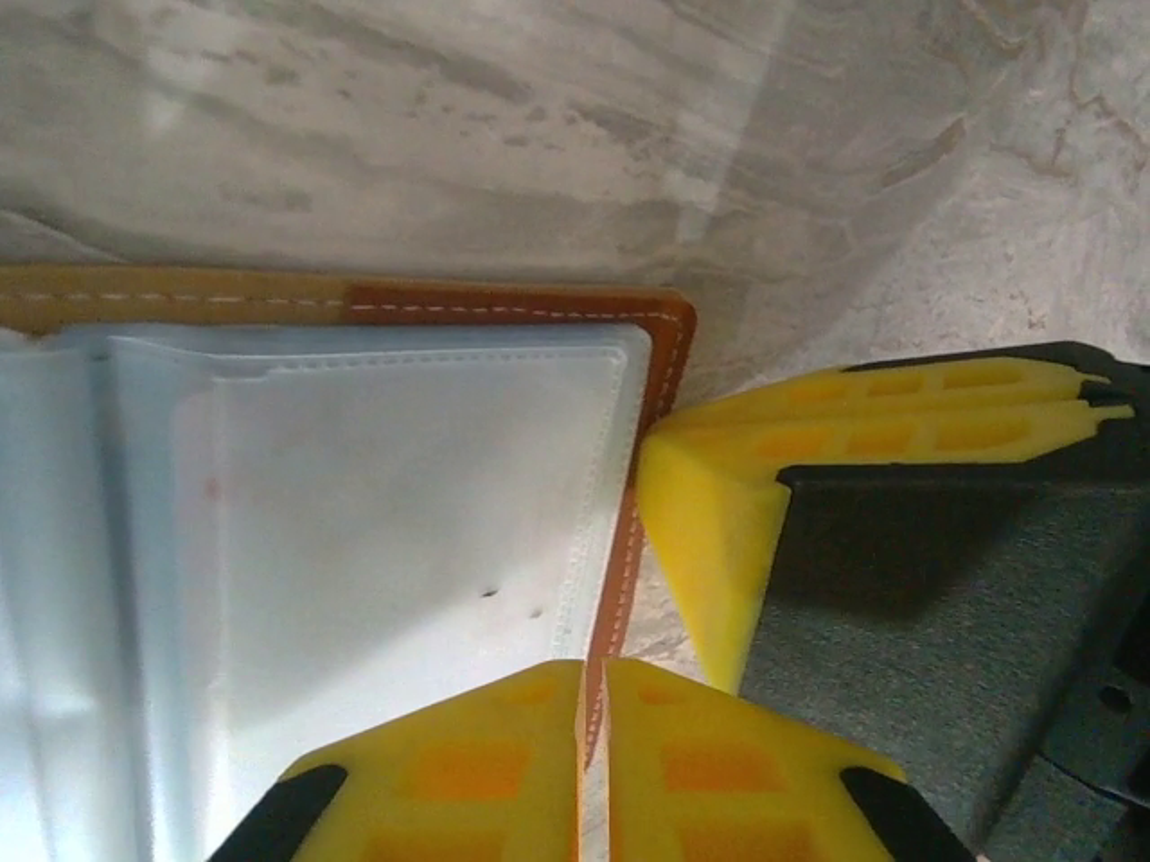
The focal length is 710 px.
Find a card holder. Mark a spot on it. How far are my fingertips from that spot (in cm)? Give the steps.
Where the fingertips would meet: at (593, 697), depth ≈ 9.3 cm
Card holder: at (362, 519), depth ≈ 9.0 cm
Forward = object depth - fingertip depth = 9.0 - 9.3 = -0.3 cm
Right of the fingertips ≈ -3.0 cm
Down from the fingertips ≈ -2.4 cm
Straight-line distance = sqrt(forward^2 + right^2 + down^2) = sqrt((-0.3)^2 + (-3.0)^2 + (-2.4)^2) = 3.9 cm
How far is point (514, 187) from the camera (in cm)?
9.1
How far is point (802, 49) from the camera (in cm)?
10.7
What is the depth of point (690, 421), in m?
0.115
